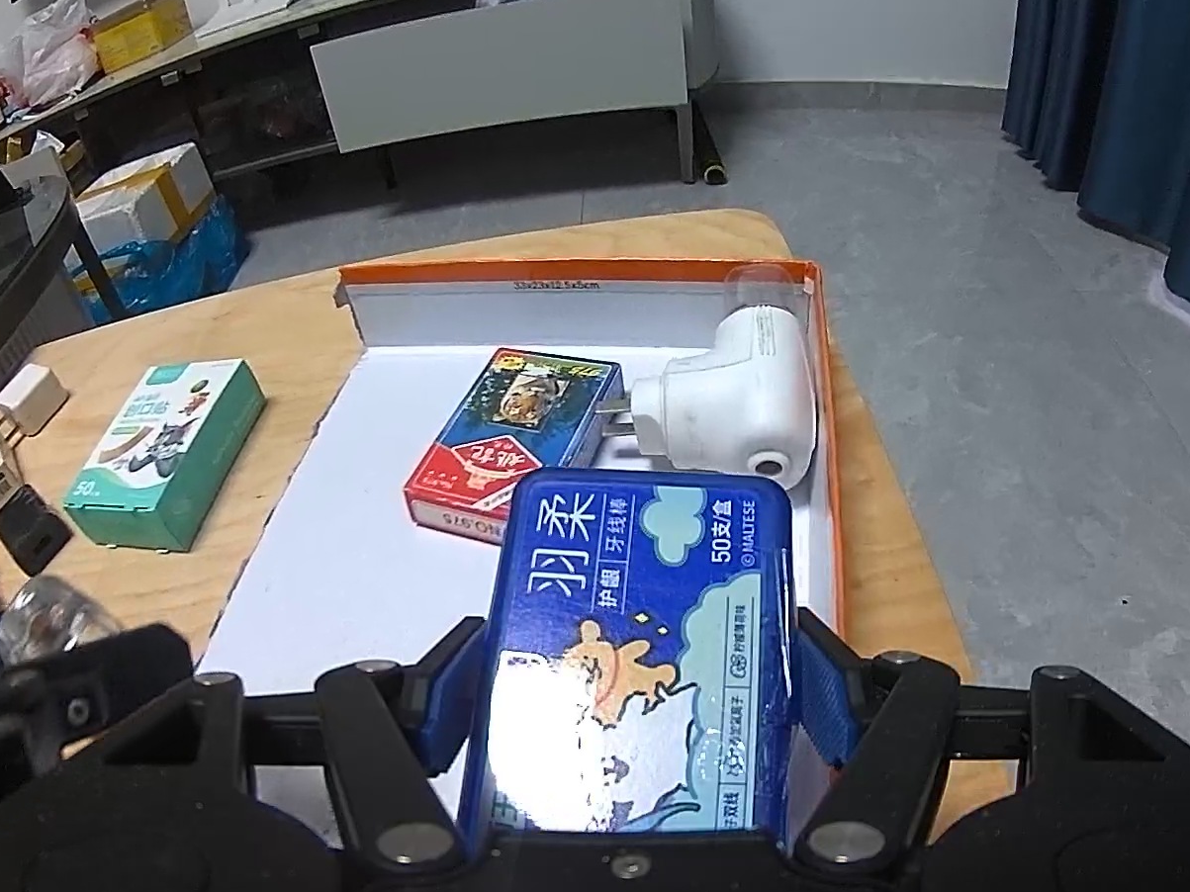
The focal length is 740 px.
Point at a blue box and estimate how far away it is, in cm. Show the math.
Location: (634, 702)
Edge pixels: (488, 652), (784, 658)
Span in pixels = sqrt((784 - 488)^2 + (658 - 652)^2) = 296 px
Real span ≈ 5.0 cm
Distance = focal length * real span / span in pixels = 740 * 5.0 / 296 = 12.5 cm
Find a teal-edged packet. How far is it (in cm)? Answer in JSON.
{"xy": [144, 489], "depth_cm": 27.1}
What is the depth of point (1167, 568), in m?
0.642
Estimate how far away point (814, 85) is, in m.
1.478
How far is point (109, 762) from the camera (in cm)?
6.1
